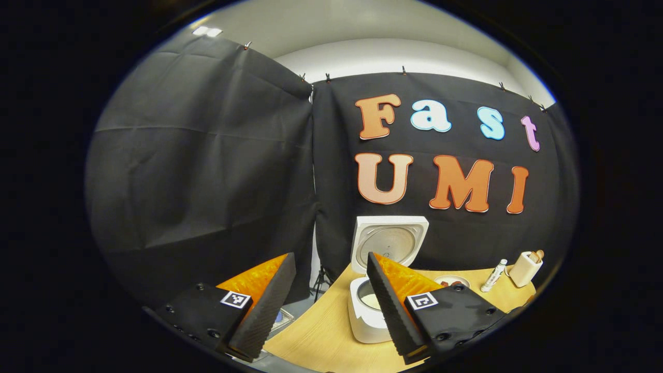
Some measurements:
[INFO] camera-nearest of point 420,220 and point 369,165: Point 420,220.
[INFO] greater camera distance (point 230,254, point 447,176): Point 447,176.
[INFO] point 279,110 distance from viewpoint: 80.9 centimetres.
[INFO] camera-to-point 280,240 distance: 78.3 centimetres.
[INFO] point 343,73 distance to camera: 97.2 centimetres.
